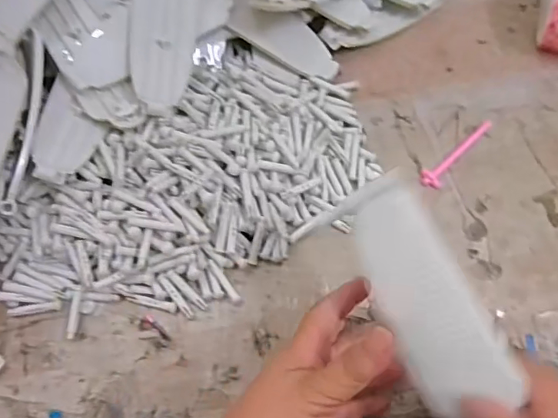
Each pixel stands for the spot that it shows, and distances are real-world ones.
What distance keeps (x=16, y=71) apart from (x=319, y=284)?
28.5 cm

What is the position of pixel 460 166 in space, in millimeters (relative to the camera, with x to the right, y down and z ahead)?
(159, -36, 423)

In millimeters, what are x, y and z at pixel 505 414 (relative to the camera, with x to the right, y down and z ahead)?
(118, 107, 235)

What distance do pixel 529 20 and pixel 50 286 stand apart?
1.661ft

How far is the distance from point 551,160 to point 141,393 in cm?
38.8

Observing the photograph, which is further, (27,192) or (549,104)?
(549,104)

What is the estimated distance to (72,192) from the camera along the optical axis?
400 mm

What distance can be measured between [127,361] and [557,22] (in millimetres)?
460

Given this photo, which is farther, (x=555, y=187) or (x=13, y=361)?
(x=555, y=187)

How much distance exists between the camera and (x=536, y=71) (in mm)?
469

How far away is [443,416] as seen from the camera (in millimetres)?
255

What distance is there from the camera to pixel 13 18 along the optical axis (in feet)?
1.38

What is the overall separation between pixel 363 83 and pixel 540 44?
0.18m

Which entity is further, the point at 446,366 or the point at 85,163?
the point at 85,163

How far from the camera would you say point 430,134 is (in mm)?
440

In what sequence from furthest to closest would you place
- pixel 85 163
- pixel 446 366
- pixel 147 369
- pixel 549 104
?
1. pixel 549 104
2. pixel 85 163
3. pixel 147 369
4. pixel 446 366

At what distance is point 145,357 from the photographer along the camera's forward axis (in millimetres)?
365

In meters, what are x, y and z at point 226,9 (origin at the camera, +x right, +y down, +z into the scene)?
(-0.044, -0.174, 0.468)

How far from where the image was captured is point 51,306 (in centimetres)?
38.4

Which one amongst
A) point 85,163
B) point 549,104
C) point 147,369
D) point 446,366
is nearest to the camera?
point 446,366

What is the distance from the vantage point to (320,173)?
0.41 meters

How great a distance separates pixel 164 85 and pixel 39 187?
0.13 metres

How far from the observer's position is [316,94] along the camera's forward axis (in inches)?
17.73
